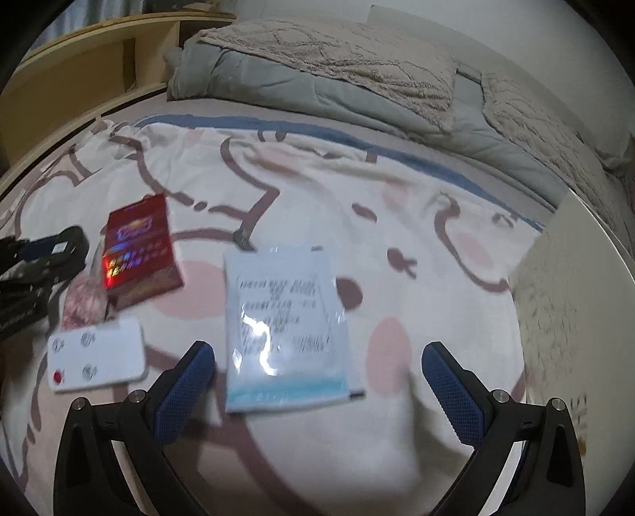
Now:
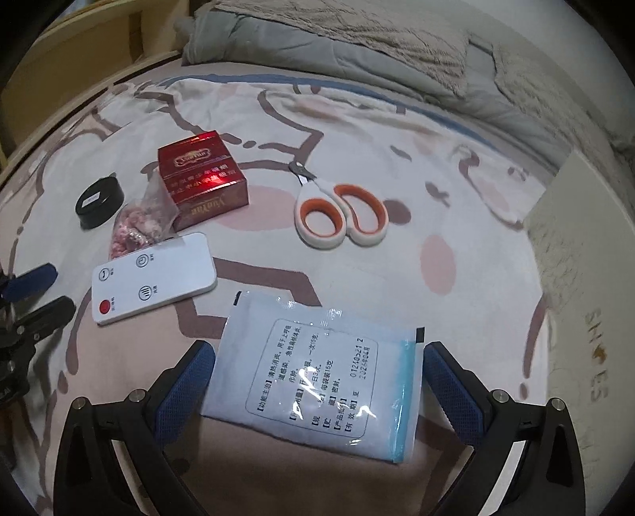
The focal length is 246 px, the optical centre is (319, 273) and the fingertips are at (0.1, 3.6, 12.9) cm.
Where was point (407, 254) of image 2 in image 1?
[350, 348]
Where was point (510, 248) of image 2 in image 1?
[488, 317]
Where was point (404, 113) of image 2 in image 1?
[375, 161]
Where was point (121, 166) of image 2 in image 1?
[88, 217]
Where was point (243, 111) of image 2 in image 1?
[203, 163]
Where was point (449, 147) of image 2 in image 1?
[424, 198]
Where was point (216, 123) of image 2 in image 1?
[175, 177]
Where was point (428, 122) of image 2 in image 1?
[402, 169]
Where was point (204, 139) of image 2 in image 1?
[150, 205]
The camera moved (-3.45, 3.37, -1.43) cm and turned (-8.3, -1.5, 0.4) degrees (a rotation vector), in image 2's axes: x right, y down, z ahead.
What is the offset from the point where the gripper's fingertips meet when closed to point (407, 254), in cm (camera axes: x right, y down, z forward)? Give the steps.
Same point in image 1: (350, 348)
Lens distortion: too large to triangulate
Depth by eye ≈ 14.5 cm
Right of the camera ≈ 5.4 cm
Down from the camera ≈ -1.2 cm
Offset = (right, down, depth) − fingertips = (5.4, -1.2, 14.5) − (0.1, 3.6, 12.9) = (5.3, -4.8, 1.6) cm
Would the fingertips close on that exact spot? no
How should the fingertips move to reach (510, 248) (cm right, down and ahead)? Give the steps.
Same point in image 1: (488, 317)
Lens distortion: too large to triangulate
Depth by eye ≈ 16.6 cm
Right of the camera ≈ 16.7 cm
Down from the camera ≈ -2.2 cm
Offset = (right, down, depth) − fingertips = (16.7, -2.2, 16.6) − (0.1, 3.6, 12.9) = (16.6, -5.8, 3.7) cm
Would the fingertips close on that exact spot? no
